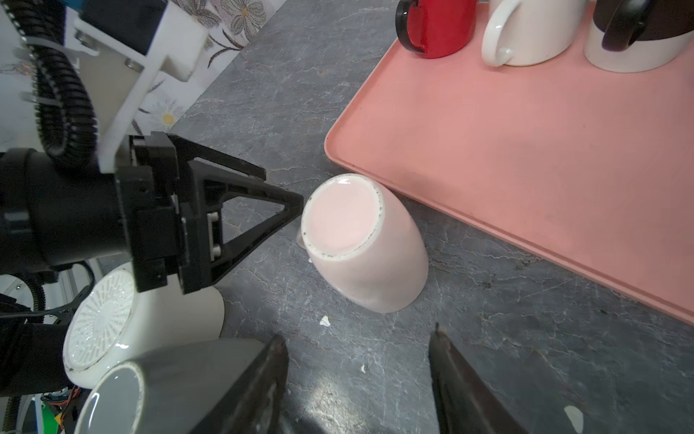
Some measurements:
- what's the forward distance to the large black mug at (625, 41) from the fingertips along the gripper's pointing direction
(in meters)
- 0.143 m
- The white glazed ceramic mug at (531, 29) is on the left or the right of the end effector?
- right
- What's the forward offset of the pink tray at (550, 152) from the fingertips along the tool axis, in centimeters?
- 15.0 cm
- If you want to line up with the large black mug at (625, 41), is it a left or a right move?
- right
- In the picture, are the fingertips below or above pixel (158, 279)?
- below
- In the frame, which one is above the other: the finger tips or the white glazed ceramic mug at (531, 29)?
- the white glazed ceramic mug at (531, 29)
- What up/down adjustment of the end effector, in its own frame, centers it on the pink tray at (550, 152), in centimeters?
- up: 3.1 cm
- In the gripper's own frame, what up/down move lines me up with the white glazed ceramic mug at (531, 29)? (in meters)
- up: 0.125 m
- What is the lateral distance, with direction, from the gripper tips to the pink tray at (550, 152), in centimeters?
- right: 17.4 cm
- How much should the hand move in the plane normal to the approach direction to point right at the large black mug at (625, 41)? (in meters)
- right: 0.195 m / up: 0.109 m
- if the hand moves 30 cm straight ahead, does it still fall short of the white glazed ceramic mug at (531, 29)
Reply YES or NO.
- NO
